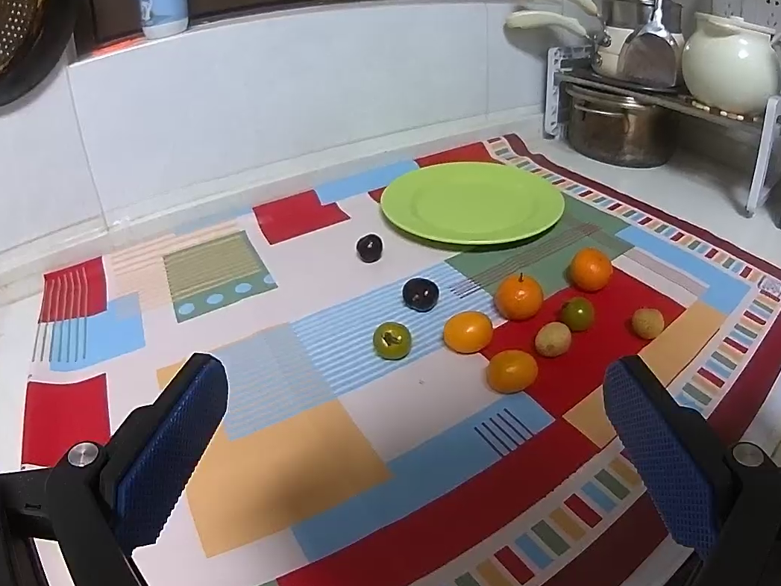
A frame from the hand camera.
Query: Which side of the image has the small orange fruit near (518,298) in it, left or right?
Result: right
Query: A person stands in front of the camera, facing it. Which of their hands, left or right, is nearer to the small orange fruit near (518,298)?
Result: left
